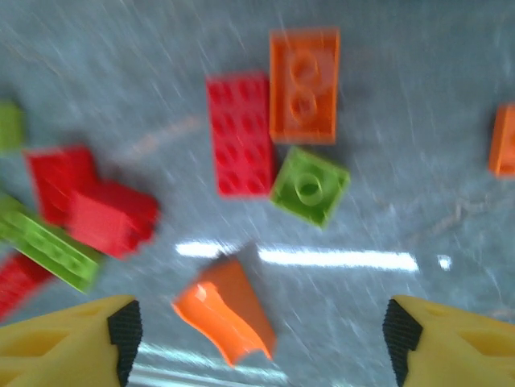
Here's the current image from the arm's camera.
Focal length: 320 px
gripper close to the red lego located at <236, 96>: should it move right or left to line up?
Left

The small lime green lego located at <310, 185> and the orange lego located at <304, 56>: which one is closer to the gripper's fingertips?
The small lime green lego

When the red lego located at <236, 96> is moved to the small lime green lego located at <310, 185>, is the motion up or down in the image?
Down

Determine whether a 64 mm forward translation of the gripper moves the fingertips beyond the point level with the red lego located at <236, 96>. Return a boolean.
False

